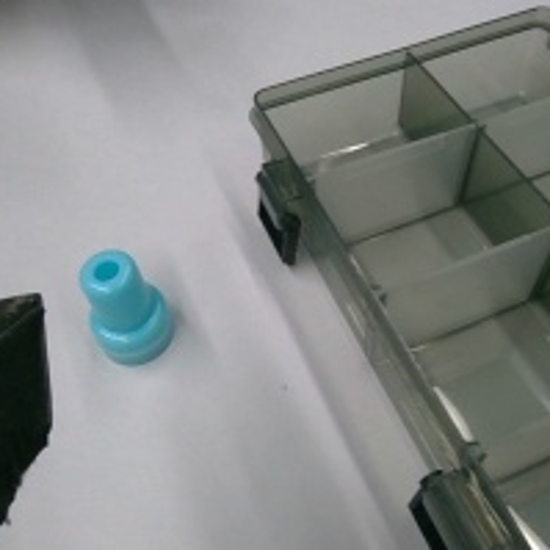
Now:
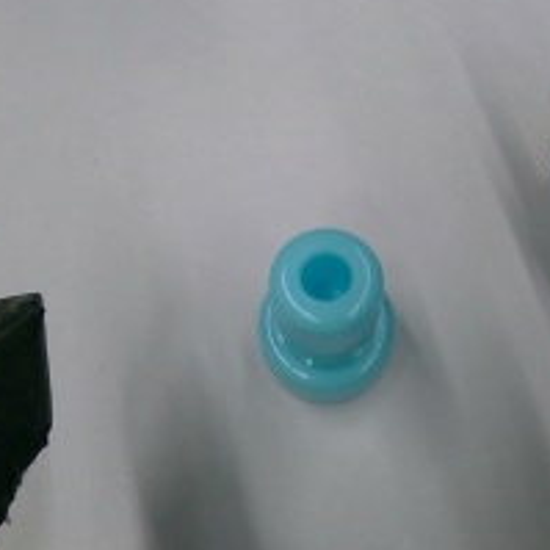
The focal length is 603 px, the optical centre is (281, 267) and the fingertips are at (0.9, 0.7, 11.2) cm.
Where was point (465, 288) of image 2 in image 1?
[217, 290]
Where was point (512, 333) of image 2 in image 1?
[244, 307]
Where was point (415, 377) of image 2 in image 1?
[191, 341]
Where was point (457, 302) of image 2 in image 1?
[212, 299]
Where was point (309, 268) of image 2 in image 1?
[99, 268]
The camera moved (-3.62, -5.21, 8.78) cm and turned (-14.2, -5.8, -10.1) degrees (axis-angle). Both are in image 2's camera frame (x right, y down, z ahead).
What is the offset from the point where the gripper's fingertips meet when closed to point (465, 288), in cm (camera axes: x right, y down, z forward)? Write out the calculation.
In image 1: (217, 290)
Lens distortion: small
Corrected for the turn = (217, 290) rotated by (14.2, 5.8, 10.1) degrees = (288, 133)
Disparity in x = 288 - 465 = -177 px
Pixels from centre = 288 - 281 = 7 px
Depth = (focal length * move right - pixels from centre * move ahead) / disparity = (603 * (-3.62) - 7 * 8.78) / (-177) = (-2182.86 - 61.46) / (-177) = -2244.32 / (-177) = 12.7 cm
Right of the camera = (x - centre x) * depth / focal length = (465 - 281) * 12.7 / 603 = 3.9 cm
Down from the camera = (y - centre y) * depth / focal length = (288 - 267) * 12.7 / 603 = 0.4 cm
From the fingertips = (right, down, depth) - fingertips = (3.9, 0.4, 12.7) - (0.9, 0.7, 11.2) = (3.0, -0.3, 1.5) cm
If I closed now, would that point be between the fingertips? maybe
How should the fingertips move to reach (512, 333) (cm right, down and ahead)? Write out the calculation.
In image 1: (244, 307)
Lens distortion: small
Corrected for the turn = (244, 307) rotated by (14.2, 5.8, 10.1) degrees = (312, 155)
Disparity in x = 312 - 512 = -200 px
Pixels from centre = 312 - 281 = 31 px
Depth = (focal length * move right - pixels from centre * move ahead) / disparity = (603 * (-3.62) - 31 * 8.78) / (-200) = (-2182.86 - 272.18) / (-200) = -2455.04 / (-200) = 12.3 cm
Right of the camera = (x - centre x) * depth / focal length = (512 - 281) * 12.3 / 603 = 4.7 cm
Down from the camera = (y - centre y) * depth / focal length = (333 - 267) * 12.3 / 603 = 1.3 cm
From the fingertips = (right, down, depth) - fingertips = (4.7, 1.3, 12.3) - (0.9, 0.7, 11.2) = (3.8, 0.6, 1.1) cm
If I closed now, would that point be between the fingertips? maybe
